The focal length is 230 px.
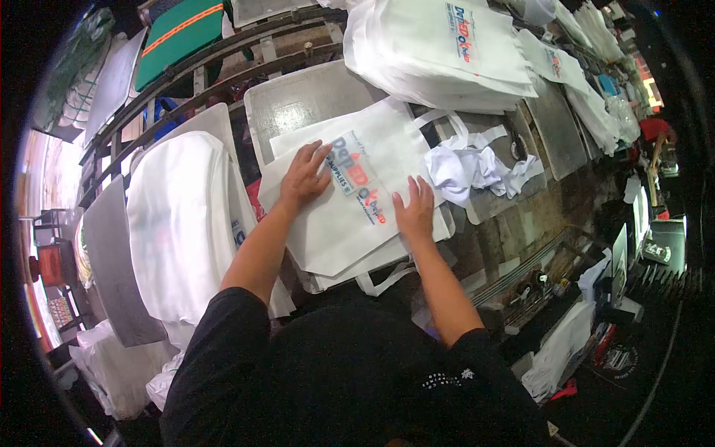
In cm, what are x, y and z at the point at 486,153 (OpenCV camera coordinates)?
(32.2, -18.7, 56.2)

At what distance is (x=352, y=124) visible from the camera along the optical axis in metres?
0.503

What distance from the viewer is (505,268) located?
1.516 metres

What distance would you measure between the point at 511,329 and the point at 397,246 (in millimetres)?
1643

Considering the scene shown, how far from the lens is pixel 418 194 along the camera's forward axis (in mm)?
481

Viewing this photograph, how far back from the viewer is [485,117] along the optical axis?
1.896 feet

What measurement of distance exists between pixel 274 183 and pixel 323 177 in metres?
0.112

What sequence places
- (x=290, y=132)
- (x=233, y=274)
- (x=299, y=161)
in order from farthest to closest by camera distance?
1. (x=290, y=132)
2. (x=299, y=161)
3. (x=233, y=274)

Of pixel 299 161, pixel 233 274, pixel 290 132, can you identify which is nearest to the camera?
pixel 233 274

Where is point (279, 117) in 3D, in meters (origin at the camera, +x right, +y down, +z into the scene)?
(-0.222, -0.251, 0.484)

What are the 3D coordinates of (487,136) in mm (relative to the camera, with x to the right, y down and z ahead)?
(342, -249, 581)

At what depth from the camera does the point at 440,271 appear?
0.407 meters

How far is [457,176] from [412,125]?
17.0cm

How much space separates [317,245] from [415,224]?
0.215 m

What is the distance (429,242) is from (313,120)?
1.263ft

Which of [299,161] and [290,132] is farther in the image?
[290,132]

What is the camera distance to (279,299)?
0.465 metres

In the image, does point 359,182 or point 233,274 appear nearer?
point 233,274

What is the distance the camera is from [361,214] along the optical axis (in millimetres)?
513

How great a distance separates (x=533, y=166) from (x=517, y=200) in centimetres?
15.8

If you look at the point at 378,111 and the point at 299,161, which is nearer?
the point at 299,161

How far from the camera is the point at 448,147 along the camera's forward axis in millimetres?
547

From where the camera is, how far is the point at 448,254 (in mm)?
1388
